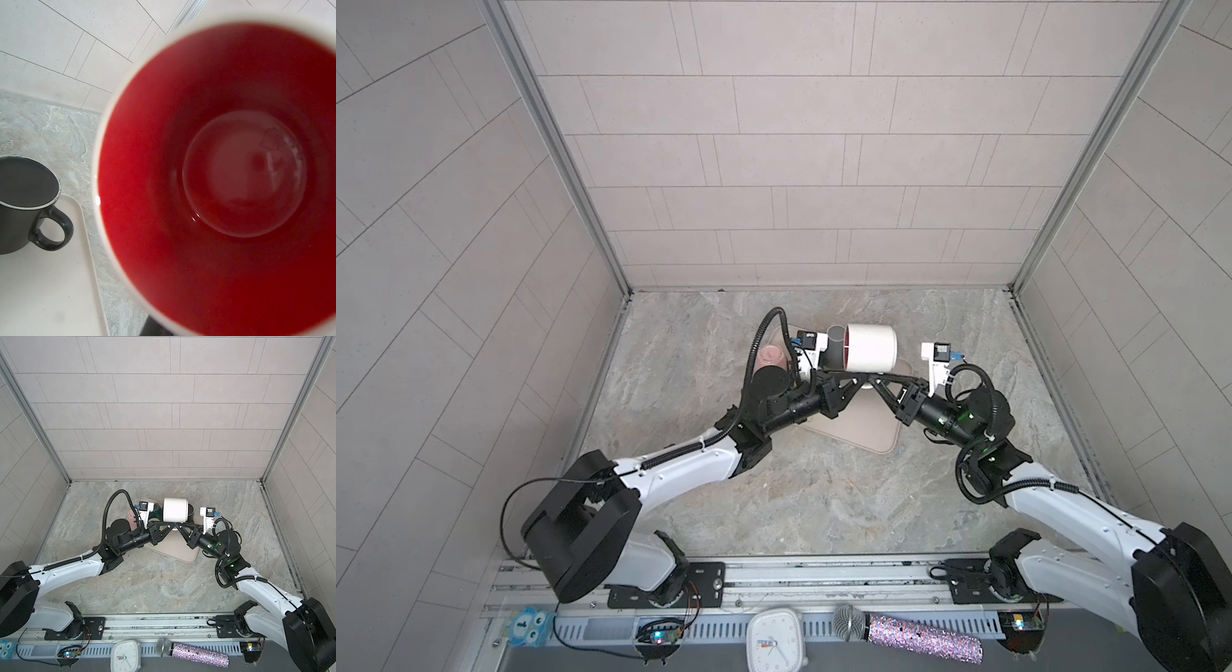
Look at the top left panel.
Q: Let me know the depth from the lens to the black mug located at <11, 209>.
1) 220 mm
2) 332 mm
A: 1) 220 mm
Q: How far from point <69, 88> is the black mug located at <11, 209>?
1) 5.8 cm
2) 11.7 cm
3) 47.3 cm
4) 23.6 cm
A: 3) 47.3 cm
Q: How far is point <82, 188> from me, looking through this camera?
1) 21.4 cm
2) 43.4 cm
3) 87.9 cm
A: 2) 43.4 cm
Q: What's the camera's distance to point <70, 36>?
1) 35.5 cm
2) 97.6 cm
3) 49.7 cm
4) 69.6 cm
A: 3) 49.7 cm
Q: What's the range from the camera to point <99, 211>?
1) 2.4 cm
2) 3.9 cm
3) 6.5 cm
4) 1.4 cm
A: 3) 6.5 cm
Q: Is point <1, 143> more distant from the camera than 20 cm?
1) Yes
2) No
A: 1) Yes
